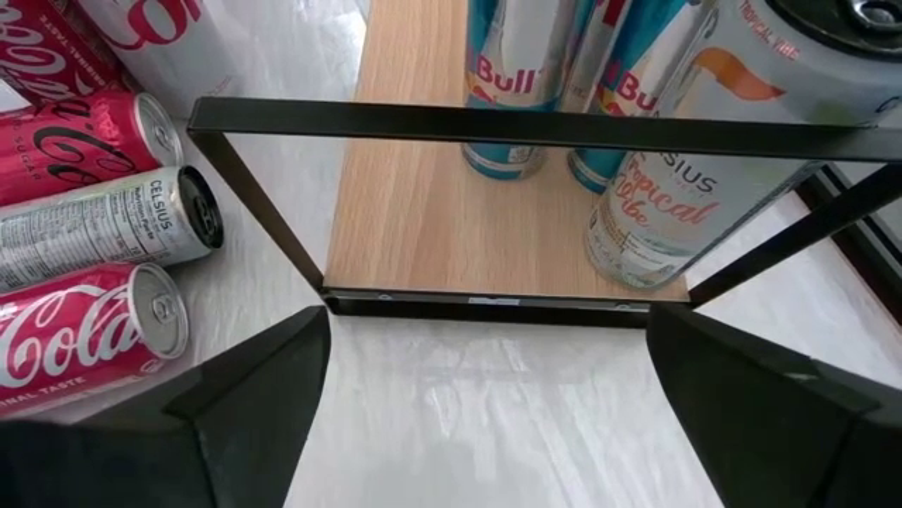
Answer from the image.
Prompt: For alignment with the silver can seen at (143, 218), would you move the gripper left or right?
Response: left

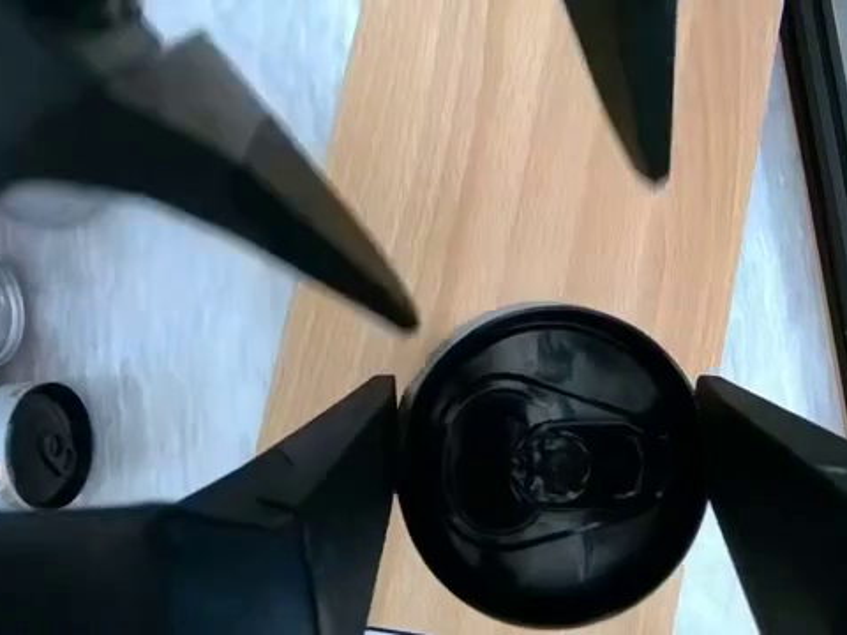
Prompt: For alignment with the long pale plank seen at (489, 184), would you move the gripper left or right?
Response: left

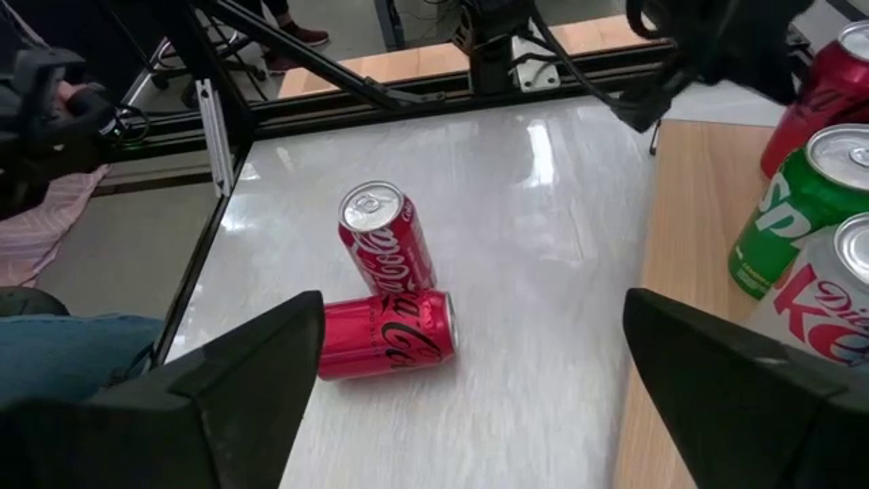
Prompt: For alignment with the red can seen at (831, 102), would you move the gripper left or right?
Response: right

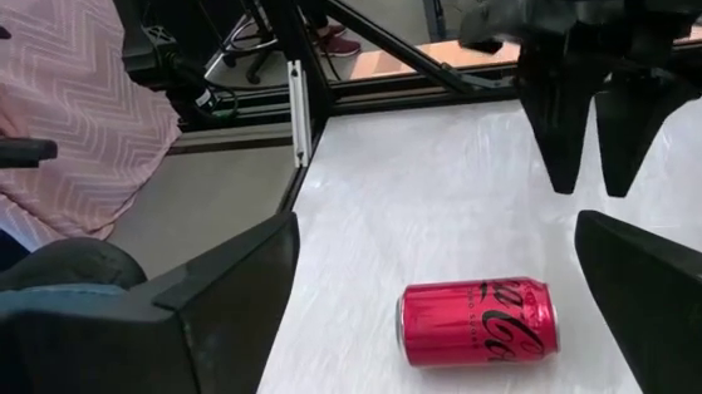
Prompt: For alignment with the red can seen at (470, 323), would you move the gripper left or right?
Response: right

